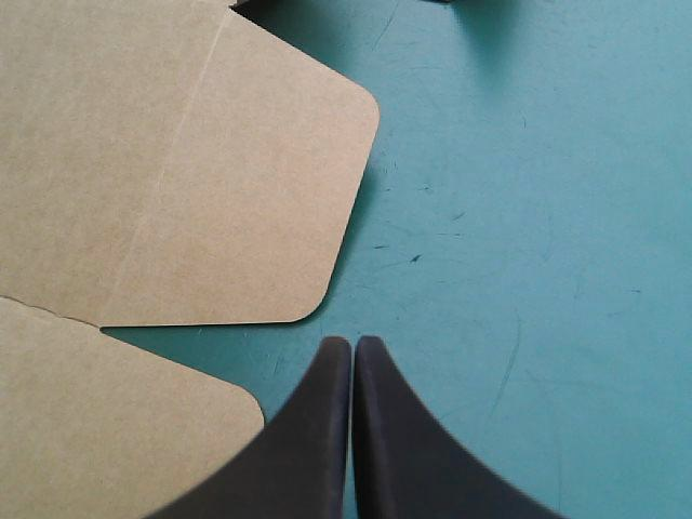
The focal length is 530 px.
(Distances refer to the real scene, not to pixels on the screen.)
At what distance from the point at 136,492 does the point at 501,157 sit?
0.234m

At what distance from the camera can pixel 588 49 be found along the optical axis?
0.322 m

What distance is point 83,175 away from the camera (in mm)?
281

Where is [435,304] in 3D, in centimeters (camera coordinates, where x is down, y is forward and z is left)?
(3.3, 25.2, -4.3)

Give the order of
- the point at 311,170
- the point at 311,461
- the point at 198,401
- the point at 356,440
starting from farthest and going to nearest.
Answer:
the point at 311,170 > the point at 198,401 > the point at 356,440 > the point at 311,461

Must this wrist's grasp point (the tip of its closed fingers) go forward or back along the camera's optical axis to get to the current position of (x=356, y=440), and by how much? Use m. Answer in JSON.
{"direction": "back", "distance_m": 0.021}

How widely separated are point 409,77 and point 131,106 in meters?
0.160

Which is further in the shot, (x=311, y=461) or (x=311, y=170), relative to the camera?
(x=311, y=170)

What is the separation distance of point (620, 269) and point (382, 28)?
199 millimetres

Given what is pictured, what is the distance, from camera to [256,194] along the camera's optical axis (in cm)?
27.4

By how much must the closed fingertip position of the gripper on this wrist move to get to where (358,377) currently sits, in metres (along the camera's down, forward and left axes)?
(-0.006, -0.024, -0.001)

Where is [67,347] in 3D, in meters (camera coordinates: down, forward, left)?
(0.052, 0.250, 0.128)

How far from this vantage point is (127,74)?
31.0cm

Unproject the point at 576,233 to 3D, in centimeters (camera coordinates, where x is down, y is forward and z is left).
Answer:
(-0.1, 26.6, -11.5)

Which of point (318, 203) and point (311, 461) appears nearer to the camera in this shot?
point (311, 461)

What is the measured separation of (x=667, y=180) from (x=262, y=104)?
0.216m

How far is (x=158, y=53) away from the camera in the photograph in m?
0.310

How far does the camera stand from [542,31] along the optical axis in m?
0.330

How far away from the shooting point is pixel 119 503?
0.718 ft

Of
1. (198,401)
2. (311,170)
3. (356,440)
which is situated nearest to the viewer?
(356,440)

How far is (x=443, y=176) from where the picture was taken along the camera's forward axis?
285mm

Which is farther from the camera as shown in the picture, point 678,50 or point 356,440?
point 678,50

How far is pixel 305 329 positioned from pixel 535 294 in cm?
10.9

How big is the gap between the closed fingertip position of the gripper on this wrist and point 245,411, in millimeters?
127

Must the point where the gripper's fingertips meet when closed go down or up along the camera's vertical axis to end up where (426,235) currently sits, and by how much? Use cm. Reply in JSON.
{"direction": "up", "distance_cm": 3.2}

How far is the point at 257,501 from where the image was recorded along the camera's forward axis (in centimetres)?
6.1

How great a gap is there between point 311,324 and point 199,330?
5.3 cm
